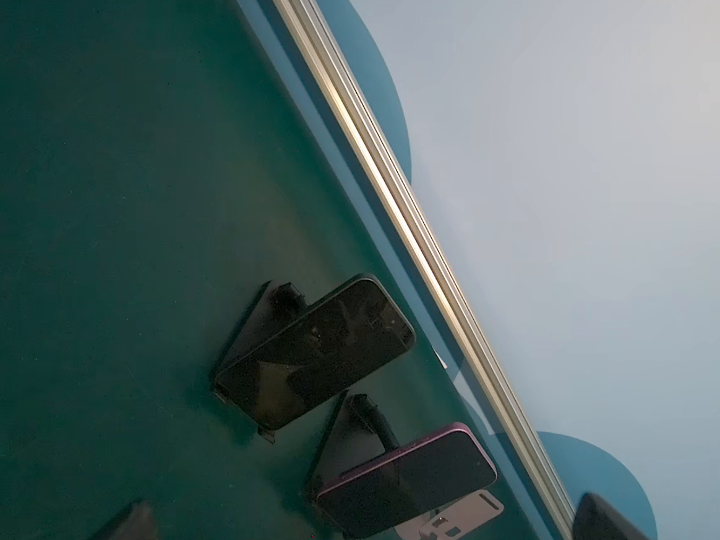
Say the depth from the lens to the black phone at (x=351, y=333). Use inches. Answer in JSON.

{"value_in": 11.7}

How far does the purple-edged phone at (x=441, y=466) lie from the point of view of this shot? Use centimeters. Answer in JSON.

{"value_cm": 33.3}

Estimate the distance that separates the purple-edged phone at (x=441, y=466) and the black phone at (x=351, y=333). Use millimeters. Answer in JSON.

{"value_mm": 132}

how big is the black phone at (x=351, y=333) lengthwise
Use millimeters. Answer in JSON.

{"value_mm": 144}

